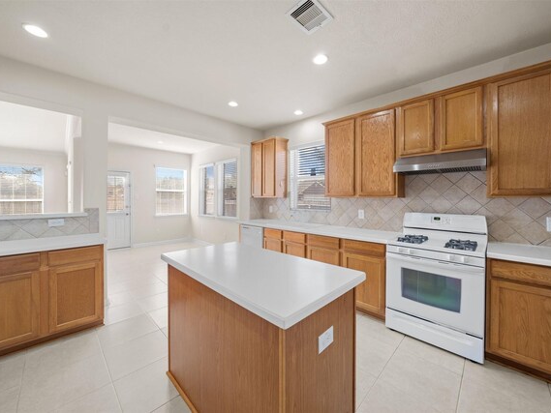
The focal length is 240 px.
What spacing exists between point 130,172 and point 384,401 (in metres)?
7.04

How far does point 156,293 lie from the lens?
3485 mm

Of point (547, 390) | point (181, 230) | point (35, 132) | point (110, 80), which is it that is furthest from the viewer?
point (181, 230)

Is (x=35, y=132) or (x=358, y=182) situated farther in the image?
(x=35, y=132)

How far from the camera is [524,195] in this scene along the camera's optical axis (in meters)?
1.97

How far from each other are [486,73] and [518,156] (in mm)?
1002

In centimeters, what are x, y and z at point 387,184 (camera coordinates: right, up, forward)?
(136, 27, 281)

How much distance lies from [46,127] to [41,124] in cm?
18

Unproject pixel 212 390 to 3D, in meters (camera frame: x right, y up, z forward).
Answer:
(-0.35, -1.02, 1.34)

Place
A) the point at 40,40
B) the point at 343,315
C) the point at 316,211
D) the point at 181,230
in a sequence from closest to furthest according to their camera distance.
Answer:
the point at 343,315 < the point at 40,40 < the point at 316,211 < the point at 181,230

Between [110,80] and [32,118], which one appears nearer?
[110,80]

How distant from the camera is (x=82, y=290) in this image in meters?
2.50

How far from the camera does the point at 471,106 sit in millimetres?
2223

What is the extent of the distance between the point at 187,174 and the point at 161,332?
5807 millimetres

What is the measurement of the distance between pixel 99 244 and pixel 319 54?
2.95 meters

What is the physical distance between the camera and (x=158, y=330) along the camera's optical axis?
2554 millimetres

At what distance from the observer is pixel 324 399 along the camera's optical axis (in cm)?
113

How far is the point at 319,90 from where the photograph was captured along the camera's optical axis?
3060mm

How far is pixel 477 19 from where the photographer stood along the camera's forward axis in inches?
70.2

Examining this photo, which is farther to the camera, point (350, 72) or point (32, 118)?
point (32, 118)

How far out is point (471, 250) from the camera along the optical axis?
6.42 ft

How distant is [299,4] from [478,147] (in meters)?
2.03

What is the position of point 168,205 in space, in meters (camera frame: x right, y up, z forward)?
(-3.18, 0.03, 7.30)
